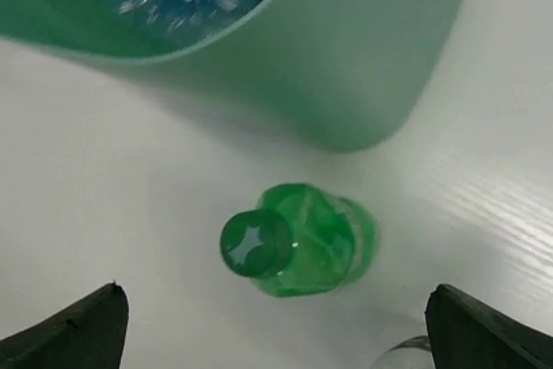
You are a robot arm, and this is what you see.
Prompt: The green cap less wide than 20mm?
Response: nope

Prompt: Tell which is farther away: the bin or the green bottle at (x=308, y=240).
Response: the green bottle

